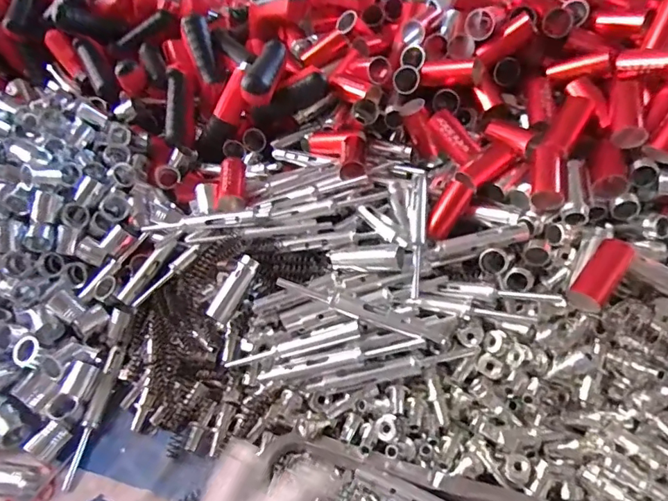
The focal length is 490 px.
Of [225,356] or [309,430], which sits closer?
[309,430]

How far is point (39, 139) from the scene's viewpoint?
0.595 meters

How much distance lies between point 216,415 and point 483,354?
26.3 centimetres

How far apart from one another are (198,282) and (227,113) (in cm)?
22.1

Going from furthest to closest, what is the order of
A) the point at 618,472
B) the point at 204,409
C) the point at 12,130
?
the point at 12,130 → the point at 204,409 → the point at 618,472

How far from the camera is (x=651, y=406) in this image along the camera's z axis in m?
0.390

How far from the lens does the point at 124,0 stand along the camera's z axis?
2.567ft

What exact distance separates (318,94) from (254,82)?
0.084 metres

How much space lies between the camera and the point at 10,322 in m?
0.526

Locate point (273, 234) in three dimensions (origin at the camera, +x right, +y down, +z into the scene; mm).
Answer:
(-64, -17, 517)

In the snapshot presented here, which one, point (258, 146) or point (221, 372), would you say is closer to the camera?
point (221, 372)

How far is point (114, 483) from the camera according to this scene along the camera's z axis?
44.2 cm

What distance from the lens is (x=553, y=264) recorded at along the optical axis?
48.7 centimetres

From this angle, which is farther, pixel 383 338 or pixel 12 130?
pixel 12 130

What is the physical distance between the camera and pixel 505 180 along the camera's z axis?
51.2 centimetres

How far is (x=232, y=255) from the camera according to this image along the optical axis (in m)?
0.508

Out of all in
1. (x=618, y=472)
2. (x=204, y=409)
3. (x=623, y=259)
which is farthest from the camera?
(x=204, y=409)

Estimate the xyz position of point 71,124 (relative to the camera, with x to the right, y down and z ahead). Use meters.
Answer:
(-0.335, -0.161, 0.617)

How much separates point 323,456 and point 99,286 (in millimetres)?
314

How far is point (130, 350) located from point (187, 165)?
0.257 metres

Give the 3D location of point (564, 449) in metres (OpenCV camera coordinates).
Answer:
(0.188, 0.163, 0.404)

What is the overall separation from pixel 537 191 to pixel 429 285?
138 millimetres

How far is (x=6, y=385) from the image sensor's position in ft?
1.609
